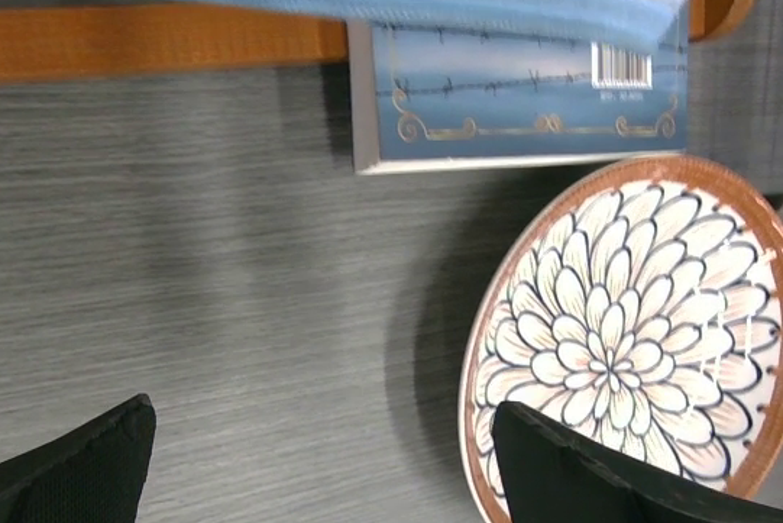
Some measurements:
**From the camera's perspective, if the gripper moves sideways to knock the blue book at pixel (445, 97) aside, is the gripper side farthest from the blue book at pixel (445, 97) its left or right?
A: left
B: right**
A

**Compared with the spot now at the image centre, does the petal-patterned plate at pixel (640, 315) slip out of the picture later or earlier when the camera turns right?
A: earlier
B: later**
B

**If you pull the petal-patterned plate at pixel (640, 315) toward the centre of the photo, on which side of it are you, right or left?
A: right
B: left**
B

